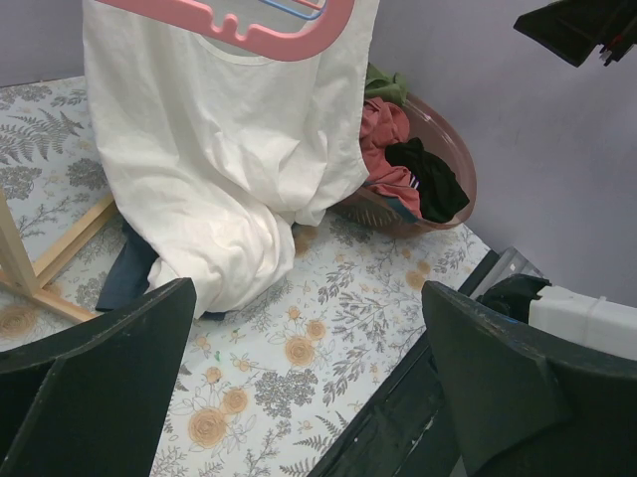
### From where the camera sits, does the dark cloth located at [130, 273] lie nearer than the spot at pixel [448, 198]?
yes

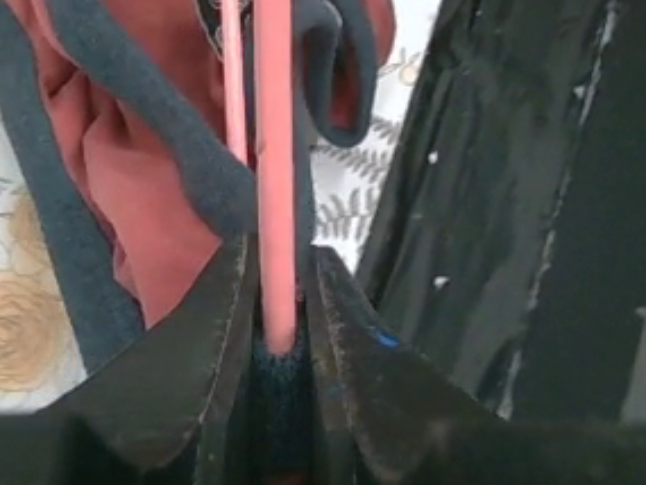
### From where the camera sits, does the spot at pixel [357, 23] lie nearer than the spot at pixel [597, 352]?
yes

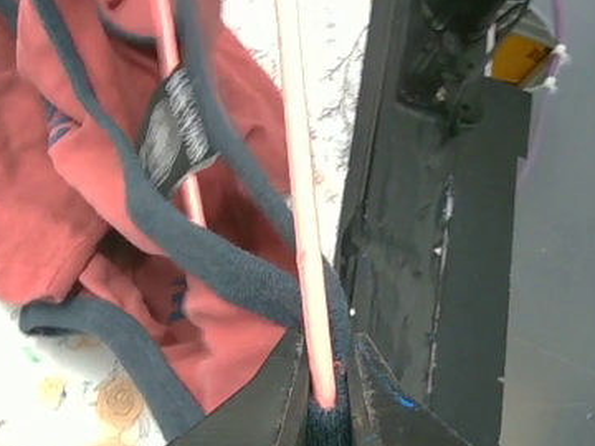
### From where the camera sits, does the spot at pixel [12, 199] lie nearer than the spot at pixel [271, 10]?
yes

